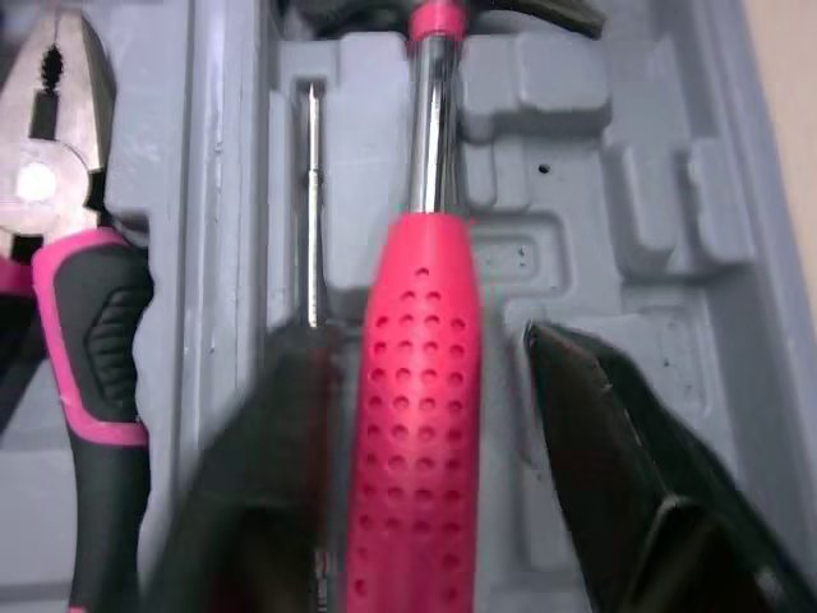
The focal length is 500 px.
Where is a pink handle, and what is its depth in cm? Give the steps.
Location: (412, 505)
Edges: (358, 412), (478, 416)
Size in pixels = √((478 − 358)² + (416 − 412)²) = 120 px
True size ≈ 2.1 cm
Distance = focal length × true size ÷ size in pixels = 500 × 2.1 ÷ 120 = 8.8 cm
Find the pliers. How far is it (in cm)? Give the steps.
Location: (92, 281)
Edges: (41, 317), (151, 297)
Size in pixels = √((151 − 41)² + (317 − 297)²) = 112 px
True size ≈ 2.1 cm
Distance = focal length × true size ÷ size in pixels = 500 × 2.1 ÷ 112 = 9.4 cm
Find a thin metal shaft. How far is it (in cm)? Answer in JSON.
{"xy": [435, 58], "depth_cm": 10.4}
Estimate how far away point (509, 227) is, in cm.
11.8
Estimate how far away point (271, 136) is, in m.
0.106
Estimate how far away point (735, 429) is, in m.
0.109
